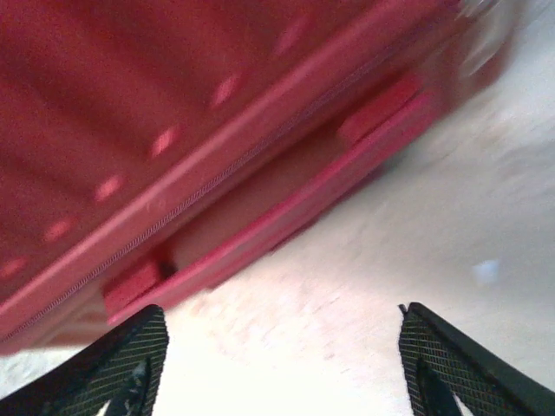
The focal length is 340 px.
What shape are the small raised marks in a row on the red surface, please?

Round or oval

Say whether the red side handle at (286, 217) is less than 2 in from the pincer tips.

No

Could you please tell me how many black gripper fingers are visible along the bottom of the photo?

Two fingers

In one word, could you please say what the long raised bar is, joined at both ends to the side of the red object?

Handle

